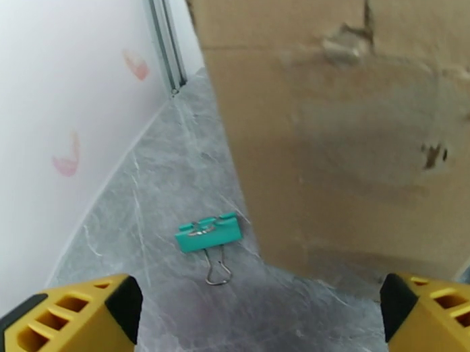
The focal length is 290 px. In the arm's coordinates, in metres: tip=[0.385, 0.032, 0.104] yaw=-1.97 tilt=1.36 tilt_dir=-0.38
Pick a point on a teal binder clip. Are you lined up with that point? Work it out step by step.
Teal binder clip: at (208, 235)
Spot straight below the gripper: (280, 343)
Gap right in the picture ≈ -0.052 m
Gap up in the picture ≈ 0.084 m
Picture right, in the arm's axes = (cos(yaw), sin(yaw)) = (cos(-1.97), sin(-1.97)) = (-0.389, -0.921)
Picture up, in the arm's axes = (-sin(yaw), cos(yaw)) = (0.921, -0.389)
Move = gap right × picture right + gap up × picture up = -0.052 × (-0.389, -0.921) + 0.084 × (0.921, -0.389) = (0.098, 0.015) m
Goal = tip + move = (0.385, 0.032) + (0.098, 0.015) = (0.483, 0.047) m
Distance to move = √(0.098² + 0.015²) = 0.099 m
Lined up (within 0.02 m)? 0.099 ≥ 0.02, so no
